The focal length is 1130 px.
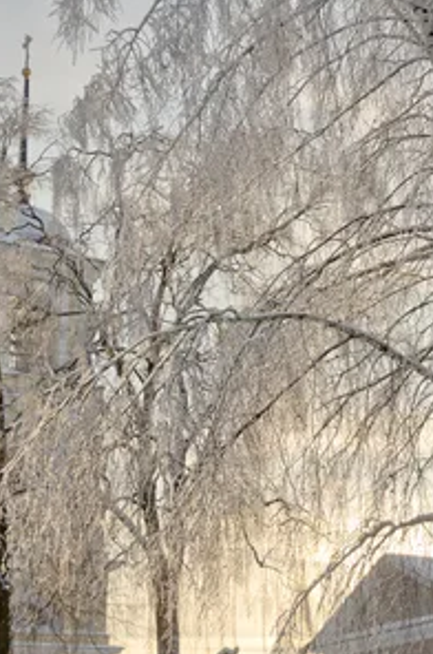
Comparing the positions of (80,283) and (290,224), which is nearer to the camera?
(290,224)

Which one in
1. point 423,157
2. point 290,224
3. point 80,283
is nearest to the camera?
point 423,157

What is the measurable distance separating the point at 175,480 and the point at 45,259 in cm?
1277

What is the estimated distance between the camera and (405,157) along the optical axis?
23.9 feet

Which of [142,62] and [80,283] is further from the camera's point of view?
[80,283]

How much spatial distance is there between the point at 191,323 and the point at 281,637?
244 cm

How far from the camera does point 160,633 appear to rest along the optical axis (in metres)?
16.1

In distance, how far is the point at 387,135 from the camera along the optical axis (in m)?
7.35

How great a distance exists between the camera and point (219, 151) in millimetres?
6945

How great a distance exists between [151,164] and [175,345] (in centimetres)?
127

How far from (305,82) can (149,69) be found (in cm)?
102

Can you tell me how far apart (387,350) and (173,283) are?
188 cm

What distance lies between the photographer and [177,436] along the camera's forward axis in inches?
265

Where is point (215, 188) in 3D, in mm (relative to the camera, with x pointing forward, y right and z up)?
(7029, -6, 860)

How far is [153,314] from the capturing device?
765 centimetres

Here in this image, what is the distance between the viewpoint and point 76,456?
6.46 meters

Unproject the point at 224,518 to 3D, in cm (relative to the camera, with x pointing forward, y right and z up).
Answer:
(680, 5, -114)

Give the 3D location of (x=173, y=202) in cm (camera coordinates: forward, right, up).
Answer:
(721, -27, 80)

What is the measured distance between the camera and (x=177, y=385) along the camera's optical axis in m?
6.82

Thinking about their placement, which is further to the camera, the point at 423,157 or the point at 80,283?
the point at 80,283

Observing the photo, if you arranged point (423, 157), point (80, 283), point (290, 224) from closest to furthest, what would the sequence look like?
point (423, 157)
point (290, 224)
point (80, 283)

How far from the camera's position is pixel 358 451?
7.60m

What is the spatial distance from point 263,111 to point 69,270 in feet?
34.9
